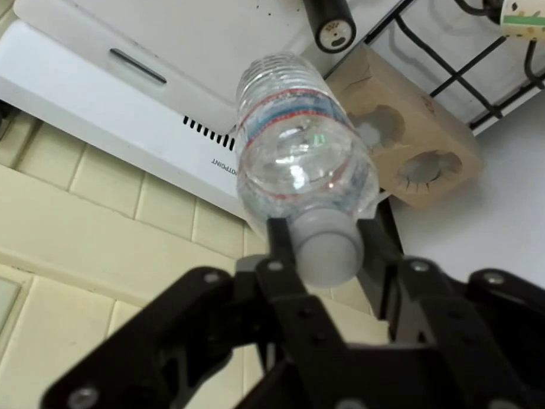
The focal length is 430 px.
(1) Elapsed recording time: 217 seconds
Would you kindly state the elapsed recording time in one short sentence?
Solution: The elapsed recording time is 217 seconds.
(2) Guess how far the point at pixel (457, 75) is from the lens.
Solution: 56.7cm
(3) how far is it the point at pixel (457, 75) to the whitish cap at pixel (329, 254)
Solution: 49.7cm
(4) the spot at (62, 282) or the whitish cap at pixel (329, 254) nearer to camera
Solution: the whitish cap at pixel (329, 254)
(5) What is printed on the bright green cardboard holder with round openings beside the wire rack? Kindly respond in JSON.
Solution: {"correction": "The cardboard holder with round openings is brown, not bright green.", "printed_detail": "Short dark lines are visible near one of the openings."}
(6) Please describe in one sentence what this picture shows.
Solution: A black robotic gripper is positioned around a clear plastic bottle above a tiled surface, with a white appliance, a brown cardboard holder and a black wire rack nearby.
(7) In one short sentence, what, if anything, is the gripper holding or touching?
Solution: The gripper appears to be holding a clear plastic bottle by its capped end.
